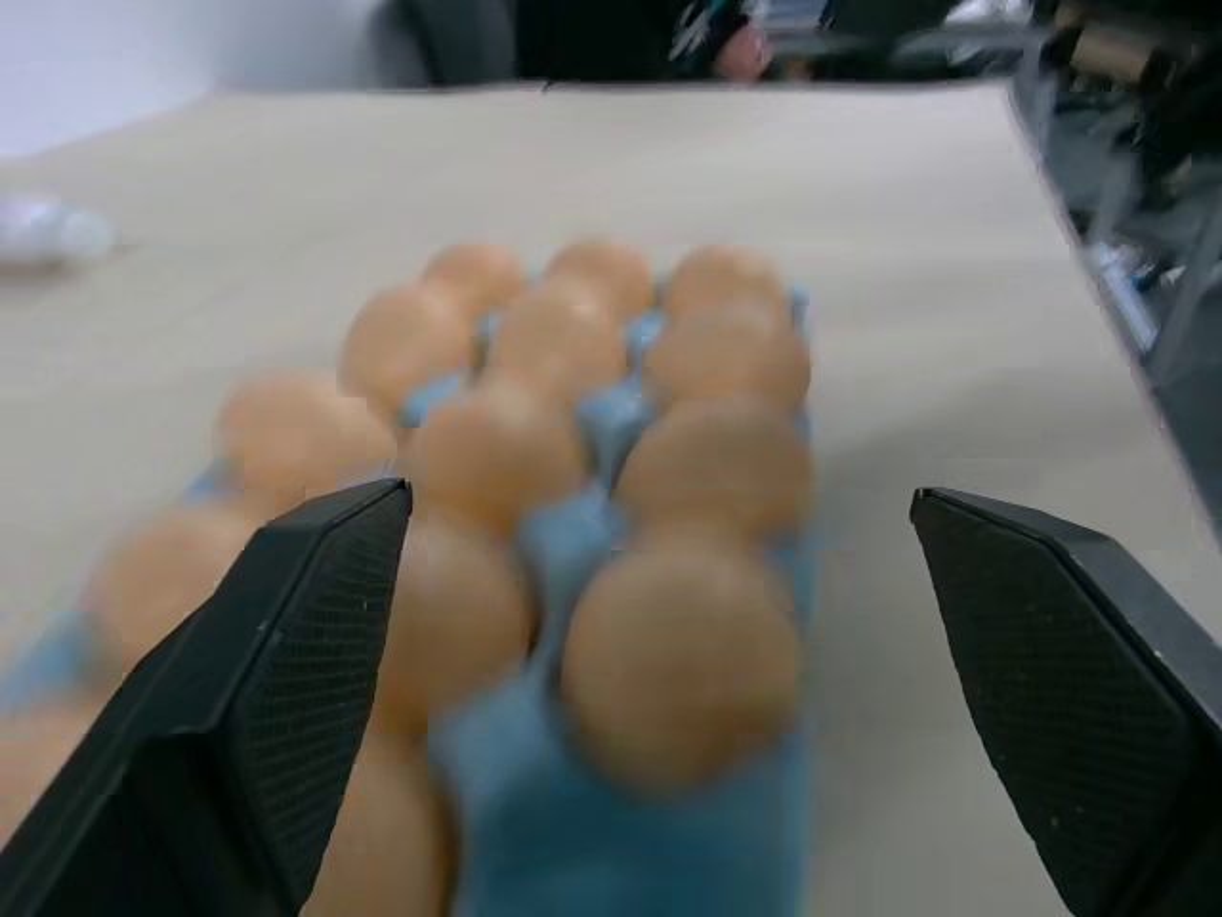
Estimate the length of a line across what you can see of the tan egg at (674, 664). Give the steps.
Real size: about 3.8 cm
Opposite edges: (561, 689), (797, 638)
Size in pixels = sqrt((797 - 561)^2 + (689 - 638)^2) = 241 px
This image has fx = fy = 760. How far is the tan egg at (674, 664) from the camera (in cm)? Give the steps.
Depth = focal length * real size / size in pixels = 760 * 3.8 / 241 = 12.0 cm
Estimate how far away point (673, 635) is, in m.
0.115
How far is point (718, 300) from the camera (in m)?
0.238
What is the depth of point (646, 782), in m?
0.112
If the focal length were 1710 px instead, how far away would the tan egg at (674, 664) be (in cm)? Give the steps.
Depth = focal length * real size / size in pixels = 1710 * 3.8 / 241 = 27.0 cm
